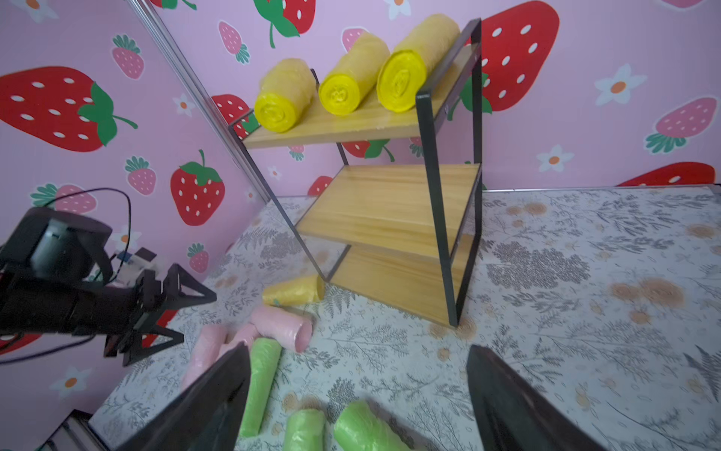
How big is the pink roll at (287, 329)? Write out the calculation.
Actual size: about 13.7 cm
Opposite edges: (251, 316), (310, 338)
Size in the image = sqrt((310 - 251)^2 + (338 - 316)^2) = 63 px
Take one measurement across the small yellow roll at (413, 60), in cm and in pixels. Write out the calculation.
Actual size: about 3.7 cm
Opposite edges: (394, 48), (431, 71)
Size in the image = sqrt((431 - 394)^2 + (71 - 48)^2) = 44 px
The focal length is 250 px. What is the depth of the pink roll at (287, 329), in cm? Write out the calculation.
Distance = focal length * actual size / size in the image = 250 * 13.7 / 63 = 54.4 cm
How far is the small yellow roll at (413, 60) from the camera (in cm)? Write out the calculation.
Distance = focal length * actual size / size in the image = 250 * 3.7 / 44 = 21.0 cm
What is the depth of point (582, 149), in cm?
51.8
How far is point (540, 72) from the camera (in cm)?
46.5
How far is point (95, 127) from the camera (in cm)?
59.3
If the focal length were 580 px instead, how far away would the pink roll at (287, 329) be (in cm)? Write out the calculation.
Distance = focal length * actual size / size in the image = 580 * 13.7 / 63 = 126.1 cm
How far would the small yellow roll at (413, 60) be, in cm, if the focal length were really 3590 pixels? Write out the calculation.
Distance = focal length * actual size / size in the image = 3590 * 3.7 / 44 = 301.9 cm
